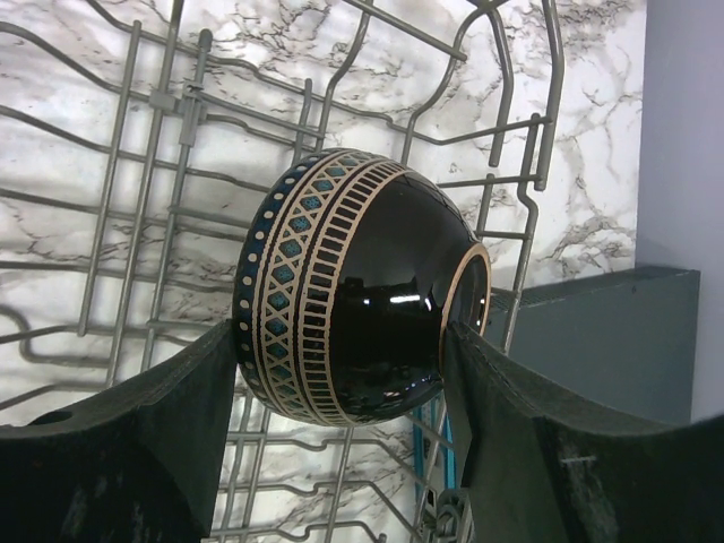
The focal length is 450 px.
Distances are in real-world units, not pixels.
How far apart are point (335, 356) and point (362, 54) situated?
21.4 cm

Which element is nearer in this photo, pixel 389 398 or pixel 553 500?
pixel 553 500

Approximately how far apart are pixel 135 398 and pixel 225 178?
165 millimetres

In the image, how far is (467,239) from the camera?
14.8cm

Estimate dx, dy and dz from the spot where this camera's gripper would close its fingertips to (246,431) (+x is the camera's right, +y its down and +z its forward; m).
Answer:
(-0.063, 0.071, 0.105)

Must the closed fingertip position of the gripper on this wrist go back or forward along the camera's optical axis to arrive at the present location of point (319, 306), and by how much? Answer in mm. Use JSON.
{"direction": "back", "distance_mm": 24}

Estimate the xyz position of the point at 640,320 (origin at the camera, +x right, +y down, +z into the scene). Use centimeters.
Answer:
(23.0, 3.8, 36.7)

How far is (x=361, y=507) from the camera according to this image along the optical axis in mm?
305

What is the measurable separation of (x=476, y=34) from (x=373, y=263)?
0.26 m

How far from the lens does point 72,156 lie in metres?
0.21

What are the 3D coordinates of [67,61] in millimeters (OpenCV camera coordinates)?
(-136, -97, 200)

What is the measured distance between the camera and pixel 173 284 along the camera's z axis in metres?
0.23

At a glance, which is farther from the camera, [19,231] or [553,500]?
[19,231]

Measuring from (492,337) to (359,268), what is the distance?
188 mm

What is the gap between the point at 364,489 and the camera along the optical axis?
0.30 meters

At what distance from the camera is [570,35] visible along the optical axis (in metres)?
0.35

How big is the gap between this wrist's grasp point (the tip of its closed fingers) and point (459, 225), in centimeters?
5.2

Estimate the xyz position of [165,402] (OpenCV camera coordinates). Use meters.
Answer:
(-0.039, 0.025, 0.085)

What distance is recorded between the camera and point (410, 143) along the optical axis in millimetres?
287

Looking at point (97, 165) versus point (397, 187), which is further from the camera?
point (97, 165)

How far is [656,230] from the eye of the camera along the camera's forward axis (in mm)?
439

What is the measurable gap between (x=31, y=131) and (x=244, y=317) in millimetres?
154

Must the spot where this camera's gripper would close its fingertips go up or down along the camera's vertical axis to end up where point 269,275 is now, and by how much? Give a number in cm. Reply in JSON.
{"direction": "up", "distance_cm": 1.9}

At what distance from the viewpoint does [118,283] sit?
221 mm

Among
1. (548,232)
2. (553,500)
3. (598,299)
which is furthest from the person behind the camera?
(548,232)

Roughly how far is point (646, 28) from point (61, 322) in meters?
0.55

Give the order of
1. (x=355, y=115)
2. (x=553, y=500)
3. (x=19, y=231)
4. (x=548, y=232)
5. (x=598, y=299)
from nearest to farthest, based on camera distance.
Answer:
(x=553, y=500) → (x=19, y=231) → (x=355, y=115) → (x=598, y=299) → (x=548, y=232)
